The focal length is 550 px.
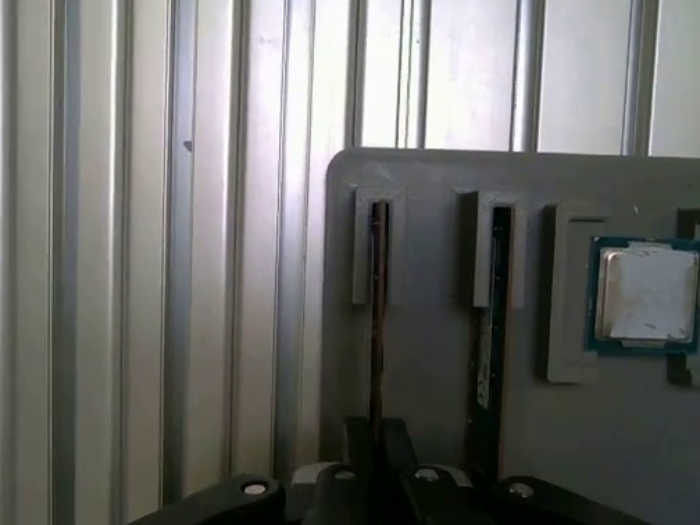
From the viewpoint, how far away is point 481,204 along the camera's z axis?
0.164m

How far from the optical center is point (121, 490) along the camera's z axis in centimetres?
19.2

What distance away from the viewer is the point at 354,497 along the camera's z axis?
0.108 m

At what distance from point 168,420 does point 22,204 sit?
0.091 metres

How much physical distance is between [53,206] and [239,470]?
0.370ft

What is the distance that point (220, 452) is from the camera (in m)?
0.192

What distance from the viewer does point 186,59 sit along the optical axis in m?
0.186

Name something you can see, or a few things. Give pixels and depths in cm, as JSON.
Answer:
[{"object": "ram", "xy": [378, 317], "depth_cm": 17.5}, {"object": "grey parts tray", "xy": [445, 192], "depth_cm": 18.3}]

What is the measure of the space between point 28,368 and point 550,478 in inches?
7.35

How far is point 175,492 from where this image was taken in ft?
0.636

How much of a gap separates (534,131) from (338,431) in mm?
122

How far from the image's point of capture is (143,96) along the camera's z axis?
7.29 inches

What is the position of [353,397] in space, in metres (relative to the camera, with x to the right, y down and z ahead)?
(0.001, 0.046, 0.187)

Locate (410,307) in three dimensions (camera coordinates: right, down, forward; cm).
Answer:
(2.0, 1.5, 18.5)

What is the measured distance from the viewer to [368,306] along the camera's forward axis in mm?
183
